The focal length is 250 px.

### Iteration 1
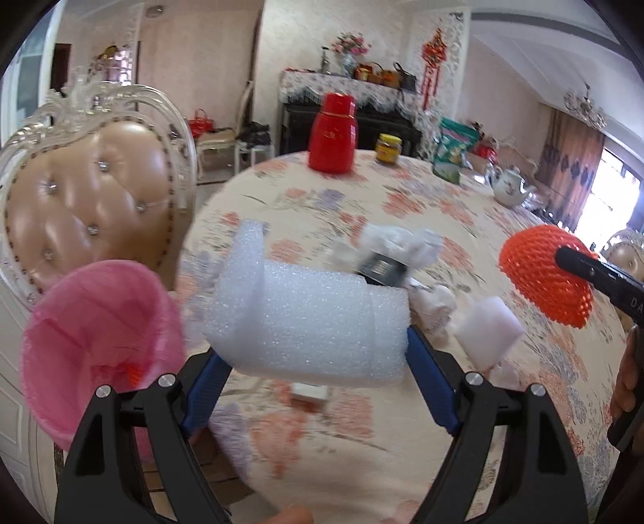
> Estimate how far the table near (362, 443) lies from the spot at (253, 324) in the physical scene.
16.6 cm
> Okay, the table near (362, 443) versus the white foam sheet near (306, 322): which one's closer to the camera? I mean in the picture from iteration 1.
The white foam sheet

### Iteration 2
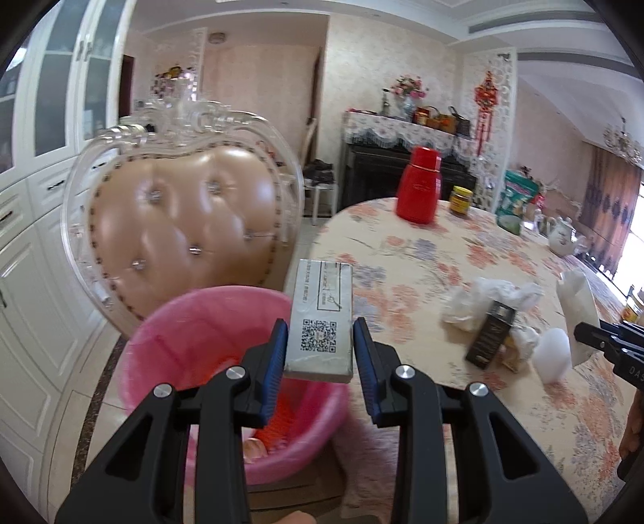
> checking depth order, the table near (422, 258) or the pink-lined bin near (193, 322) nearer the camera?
The pink-lined bin
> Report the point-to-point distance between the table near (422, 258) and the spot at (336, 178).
227.5 cm
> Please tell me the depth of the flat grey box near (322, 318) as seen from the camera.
12.2 cm

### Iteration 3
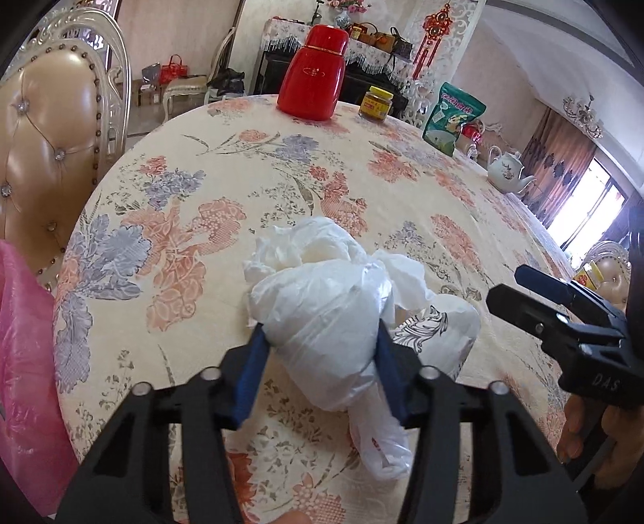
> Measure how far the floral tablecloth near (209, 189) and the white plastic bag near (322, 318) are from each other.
20.7 cm
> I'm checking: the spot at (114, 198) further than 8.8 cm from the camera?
Yes
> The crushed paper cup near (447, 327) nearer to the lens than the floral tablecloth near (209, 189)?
Yes
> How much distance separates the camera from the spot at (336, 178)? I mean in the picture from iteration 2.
259.9 cm
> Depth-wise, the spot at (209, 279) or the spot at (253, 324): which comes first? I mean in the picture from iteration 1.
The spot at (253, 324)
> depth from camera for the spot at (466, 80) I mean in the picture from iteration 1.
251.1 cm
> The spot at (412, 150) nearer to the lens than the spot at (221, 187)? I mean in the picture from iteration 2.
No
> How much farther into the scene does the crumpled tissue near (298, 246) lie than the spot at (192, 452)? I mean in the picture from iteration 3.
10.5 cm
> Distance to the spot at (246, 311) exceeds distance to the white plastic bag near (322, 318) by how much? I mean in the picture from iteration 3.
6.5 cm
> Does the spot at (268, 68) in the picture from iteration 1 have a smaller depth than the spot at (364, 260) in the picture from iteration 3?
No
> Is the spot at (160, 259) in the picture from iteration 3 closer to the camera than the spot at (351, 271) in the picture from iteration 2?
No
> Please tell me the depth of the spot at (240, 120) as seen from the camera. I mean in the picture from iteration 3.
38.8 cm
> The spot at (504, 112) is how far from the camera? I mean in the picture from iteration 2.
167.8 cm
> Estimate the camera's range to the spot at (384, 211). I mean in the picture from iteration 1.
52.2 cm
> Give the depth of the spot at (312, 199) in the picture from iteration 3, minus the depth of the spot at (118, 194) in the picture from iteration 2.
-4.6 cm
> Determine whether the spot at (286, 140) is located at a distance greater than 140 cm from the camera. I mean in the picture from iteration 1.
Yes
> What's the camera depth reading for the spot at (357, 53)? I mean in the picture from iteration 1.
185.7 cm
